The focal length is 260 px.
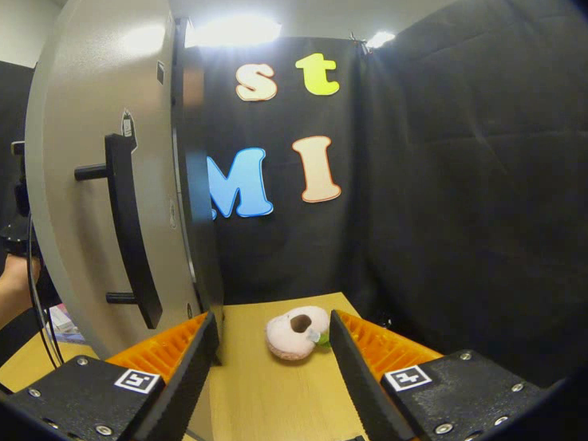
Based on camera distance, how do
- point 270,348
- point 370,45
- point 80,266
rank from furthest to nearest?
point 370,45 > point 270,348 > point 80,266

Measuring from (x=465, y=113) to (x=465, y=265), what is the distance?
544 millimetres

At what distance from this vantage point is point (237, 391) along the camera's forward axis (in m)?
0.42

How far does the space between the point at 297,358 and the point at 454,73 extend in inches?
42.78

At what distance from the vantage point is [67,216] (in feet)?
0.34

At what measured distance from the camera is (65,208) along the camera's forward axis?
103mm

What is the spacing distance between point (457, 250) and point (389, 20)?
1285 mm

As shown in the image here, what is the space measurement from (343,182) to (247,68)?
750mm

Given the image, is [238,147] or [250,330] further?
[238,147]

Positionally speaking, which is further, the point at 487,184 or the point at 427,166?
the point at 427,166

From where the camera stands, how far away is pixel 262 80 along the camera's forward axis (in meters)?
0.99

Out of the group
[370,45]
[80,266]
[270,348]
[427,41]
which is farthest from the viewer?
[370,45]

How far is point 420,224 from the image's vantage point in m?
0.80

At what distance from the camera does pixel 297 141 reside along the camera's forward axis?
3.111 ft

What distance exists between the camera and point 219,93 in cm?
95.4

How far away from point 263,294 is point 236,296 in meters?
0.10

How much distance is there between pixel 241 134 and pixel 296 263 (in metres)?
0.59

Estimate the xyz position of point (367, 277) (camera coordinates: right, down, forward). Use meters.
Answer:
(0.296, 0.260, 0.978)

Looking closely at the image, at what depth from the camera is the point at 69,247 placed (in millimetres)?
102

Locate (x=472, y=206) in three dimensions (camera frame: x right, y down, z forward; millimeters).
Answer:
(542, -33, 635)

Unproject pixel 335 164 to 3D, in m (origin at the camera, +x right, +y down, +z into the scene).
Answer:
(0.163, -0.242, 0.959)

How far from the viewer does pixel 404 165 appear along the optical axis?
2.768 ft
